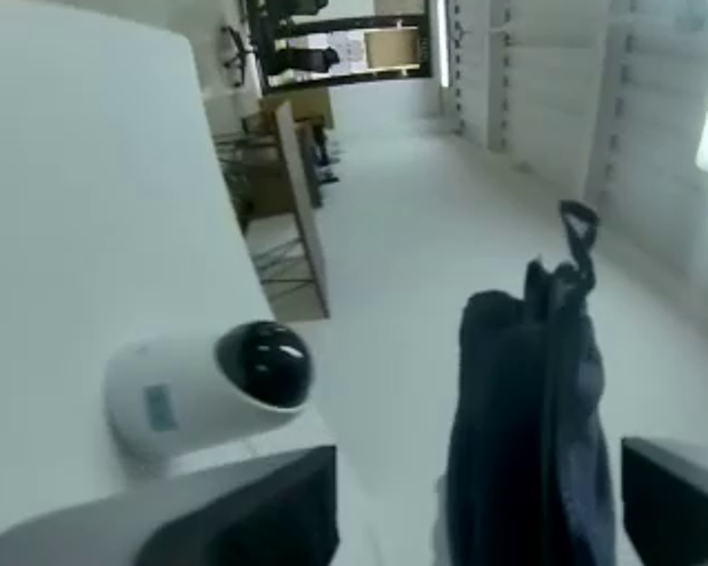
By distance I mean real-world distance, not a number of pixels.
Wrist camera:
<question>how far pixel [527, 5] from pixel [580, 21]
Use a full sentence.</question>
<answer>The segment joining pixel [527, 5] and pixel [580, 21] has a length of 0.89 m.</answer>
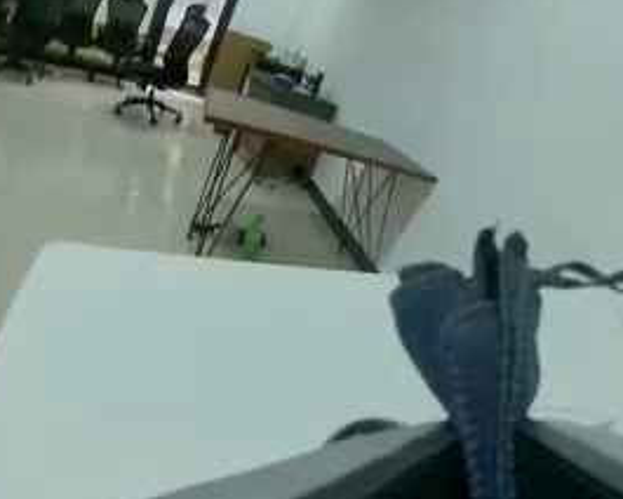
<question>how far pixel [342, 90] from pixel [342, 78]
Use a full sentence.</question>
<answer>The segment joining pixel [342, 90] and pixel [342, 78] has a length of 0.13 m.</answer>
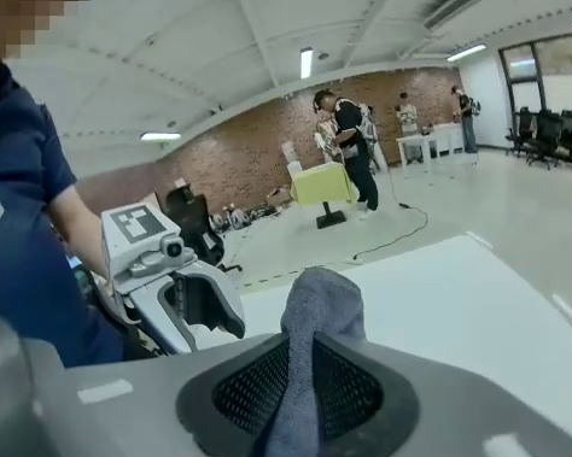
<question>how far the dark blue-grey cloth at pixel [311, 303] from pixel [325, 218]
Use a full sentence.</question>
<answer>The segment joining the dark blue-grey cloth at pixel [311, 303] and pixel [325, 218] has a length of 2.47 m.</answer>
